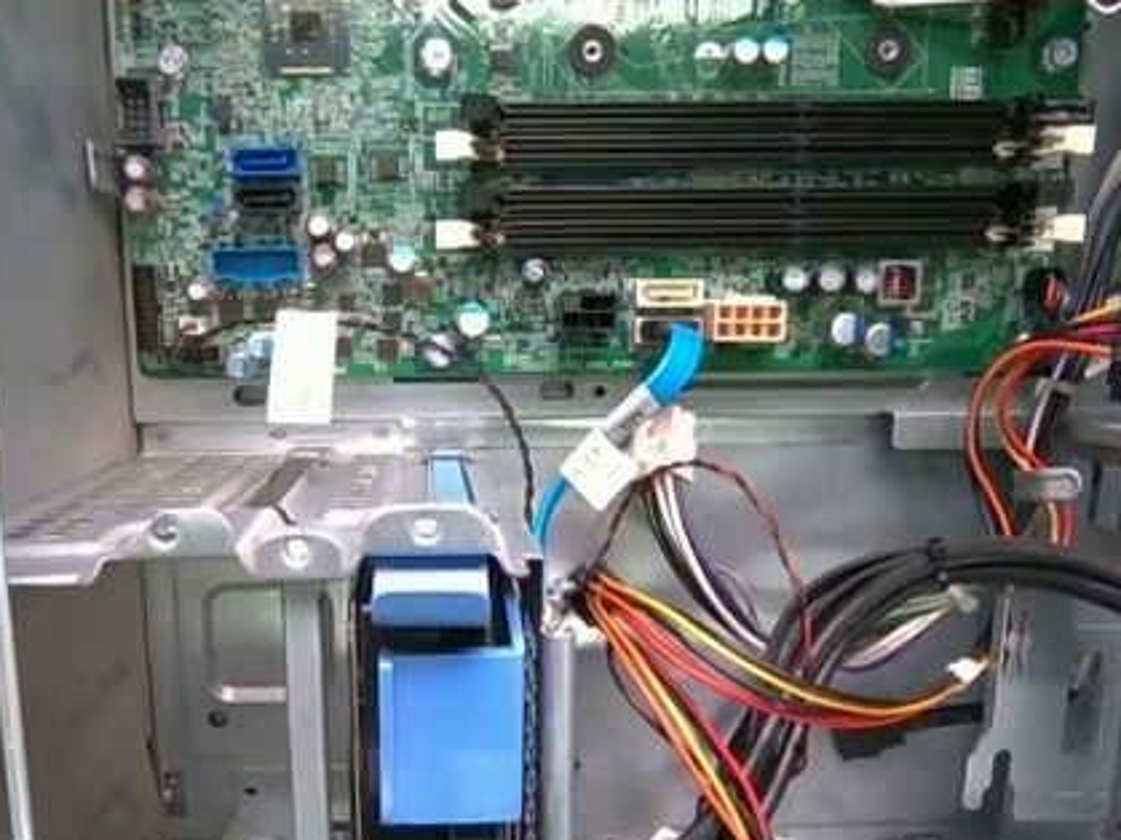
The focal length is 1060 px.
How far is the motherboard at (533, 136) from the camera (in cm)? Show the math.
True span ≈ 23.2 cm
Edges: (121, 136), (1071, 136)
Apparent span = 1071 - 121 = 950 px
Distance from the camera = focal length * true span / apparent span = 1060 * 23.2 / 950 = 25.9 cm
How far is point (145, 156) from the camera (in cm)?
26.4
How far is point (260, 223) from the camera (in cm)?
27.1
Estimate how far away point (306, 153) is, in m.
0.268
